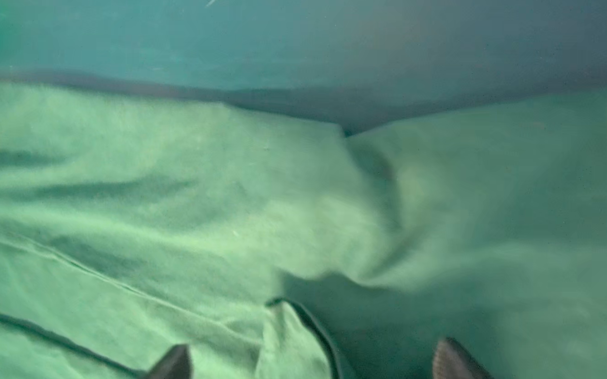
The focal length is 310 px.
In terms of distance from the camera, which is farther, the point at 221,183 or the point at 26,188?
the point at 26,188

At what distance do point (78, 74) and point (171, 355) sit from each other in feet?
0.603

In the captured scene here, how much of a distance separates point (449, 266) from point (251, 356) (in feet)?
0.393

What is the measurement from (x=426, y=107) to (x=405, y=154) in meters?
0.020

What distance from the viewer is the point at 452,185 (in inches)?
5.21

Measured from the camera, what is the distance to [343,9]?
0.136 meters

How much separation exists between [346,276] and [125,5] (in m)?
0.186

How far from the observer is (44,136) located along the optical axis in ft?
0.680

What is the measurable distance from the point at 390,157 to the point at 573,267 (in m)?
0.082

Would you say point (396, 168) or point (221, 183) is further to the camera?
point (221, 183)

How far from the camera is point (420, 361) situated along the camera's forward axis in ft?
0.485

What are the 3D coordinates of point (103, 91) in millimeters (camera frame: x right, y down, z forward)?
(-121, -56, 184)

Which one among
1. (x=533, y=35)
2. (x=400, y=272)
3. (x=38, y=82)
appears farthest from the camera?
(x=38, y=82)

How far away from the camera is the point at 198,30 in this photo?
0.160 metres

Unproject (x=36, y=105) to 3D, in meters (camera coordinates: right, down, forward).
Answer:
(-0.180, -0.053, 0.205)

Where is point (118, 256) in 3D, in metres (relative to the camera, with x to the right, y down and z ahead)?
(-0.119, 0.040, 0.197)

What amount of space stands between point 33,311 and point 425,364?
289 millimetres

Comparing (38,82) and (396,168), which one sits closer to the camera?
(396,168)

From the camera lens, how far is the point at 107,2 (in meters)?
0.176

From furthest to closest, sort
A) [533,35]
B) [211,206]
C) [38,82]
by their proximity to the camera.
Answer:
[38,82] > [211,206] > [533,35]

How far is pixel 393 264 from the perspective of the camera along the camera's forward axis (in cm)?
14.5

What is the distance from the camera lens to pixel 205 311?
182 mm

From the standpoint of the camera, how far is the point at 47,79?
0.653ft
